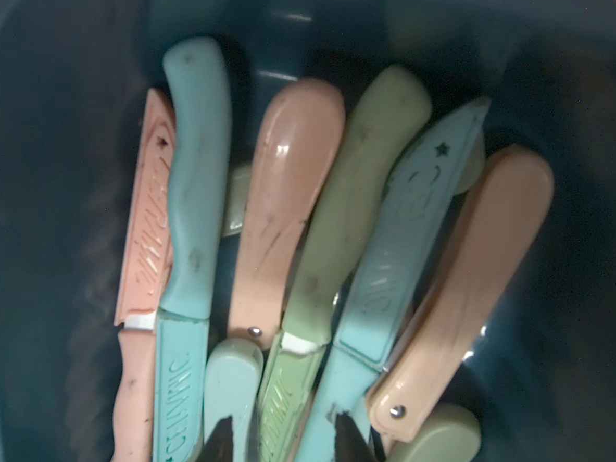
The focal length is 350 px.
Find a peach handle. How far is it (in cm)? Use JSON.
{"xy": [504, 212], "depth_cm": 10.5}
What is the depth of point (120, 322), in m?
0.148
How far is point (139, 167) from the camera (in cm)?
12.3
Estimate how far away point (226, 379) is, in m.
0.141
